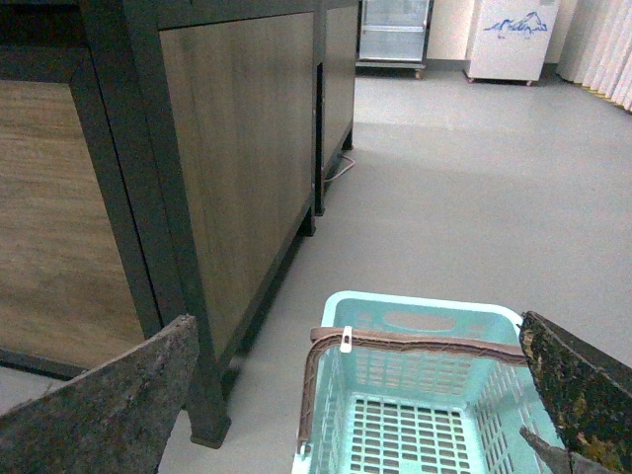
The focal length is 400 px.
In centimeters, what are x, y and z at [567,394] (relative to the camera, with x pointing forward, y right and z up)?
(8.3, 5.4, -3.2)

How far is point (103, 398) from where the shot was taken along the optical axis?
0.202ft

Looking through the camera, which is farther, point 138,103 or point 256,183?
point 256,183

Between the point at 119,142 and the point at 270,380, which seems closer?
the point at 119,142

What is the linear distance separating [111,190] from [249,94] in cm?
26.2

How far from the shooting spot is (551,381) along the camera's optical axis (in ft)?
0.287

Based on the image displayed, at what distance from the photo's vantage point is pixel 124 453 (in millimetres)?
67

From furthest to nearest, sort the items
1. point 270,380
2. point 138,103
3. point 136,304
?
point 270,380 → point 136,304 → point 138,103

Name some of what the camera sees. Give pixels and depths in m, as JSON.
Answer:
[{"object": "cabinet", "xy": [197, 148], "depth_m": 0.439}, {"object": "basket", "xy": [416, 395], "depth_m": 0.662}]

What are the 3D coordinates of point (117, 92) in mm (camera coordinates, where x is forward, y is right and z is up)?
(335, -170, 128)

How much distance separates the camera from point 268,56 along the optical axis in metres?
0.631

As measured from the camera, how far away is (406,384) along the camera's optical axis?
0.654 metres

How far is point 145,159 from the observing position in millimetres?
360

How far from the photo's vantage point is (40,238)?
47.5cm

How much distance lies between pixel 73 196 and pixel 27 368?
1.334ft

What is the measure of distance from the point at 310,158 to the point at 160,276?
0.648 metres

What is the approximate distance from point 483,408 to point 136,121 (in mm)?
614

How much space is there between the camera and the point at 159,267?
427 mm
